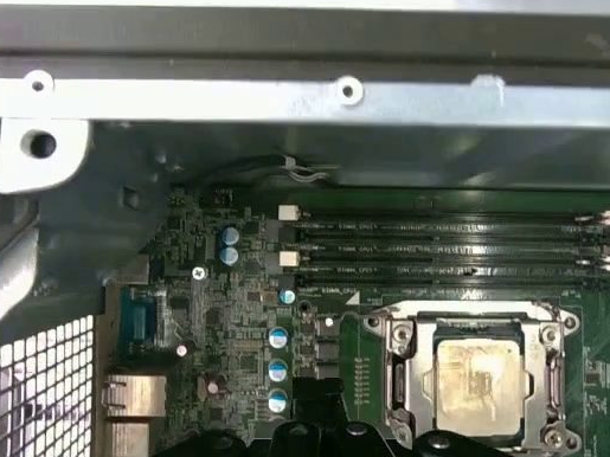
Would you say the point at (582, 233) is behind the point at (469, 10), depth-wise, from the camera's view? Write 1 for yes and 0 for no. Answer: 1
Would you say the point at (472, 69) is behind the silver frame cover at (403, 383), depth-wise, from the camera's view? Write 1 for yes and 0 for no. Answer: 0
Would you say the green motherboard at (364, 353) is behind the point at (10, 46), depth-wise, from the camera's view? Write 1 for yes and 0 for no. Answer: 1
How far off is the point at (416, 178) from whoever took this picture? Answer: 20.5 centimeters
